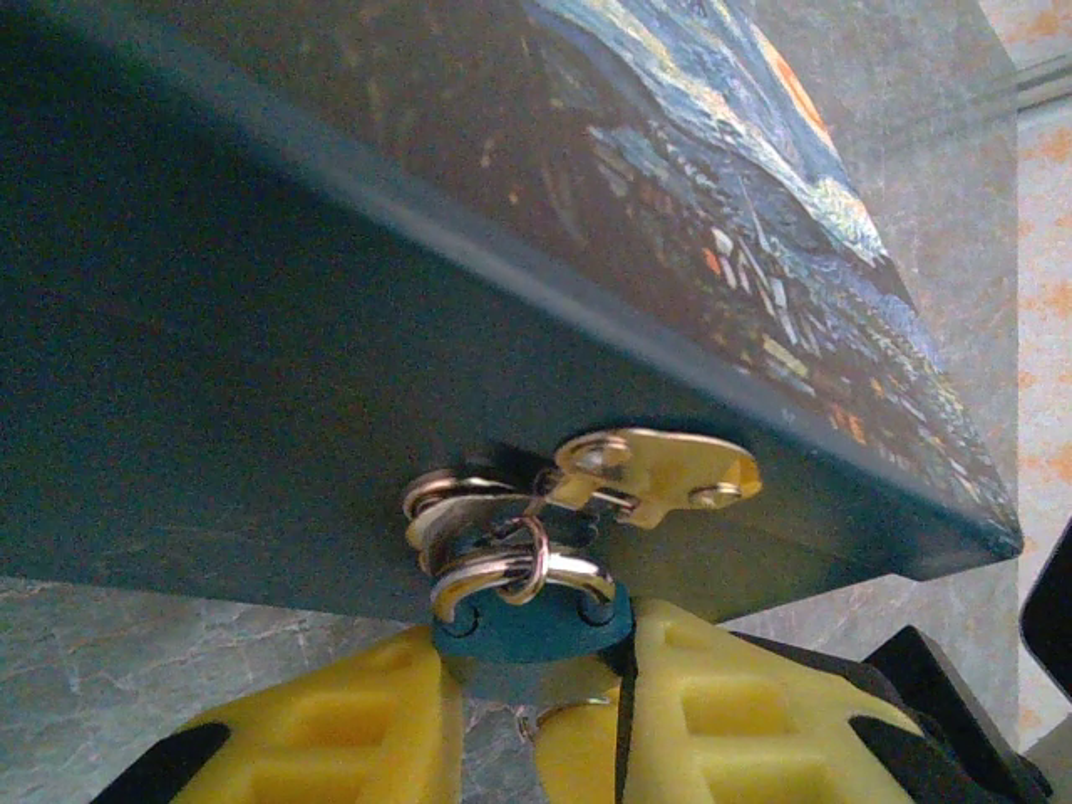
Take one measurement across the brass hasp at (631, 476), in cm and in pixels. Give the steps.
Real size: about 2.2 cm
Endpoints: (556, 467), (758, 492)
Size in pixels = sqrt((758 - 556)^2 + (492 - 467)^2) = 204 px
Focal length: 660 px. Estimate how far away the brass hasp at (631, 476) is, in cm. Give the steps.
Depth = focal length * real size / size in pixels = 660 * 2.2 / 204 = 7.1 cm
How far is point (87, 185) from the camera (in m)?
0.040
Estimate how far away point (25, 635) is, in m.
0.116
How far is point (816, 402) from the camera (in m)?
0.072
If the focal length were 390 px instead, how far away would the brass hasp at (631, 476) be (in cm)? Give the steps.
Depth = focal length * real size / size in pixels = 390 * 2.2 / 204 = 4.2 cm
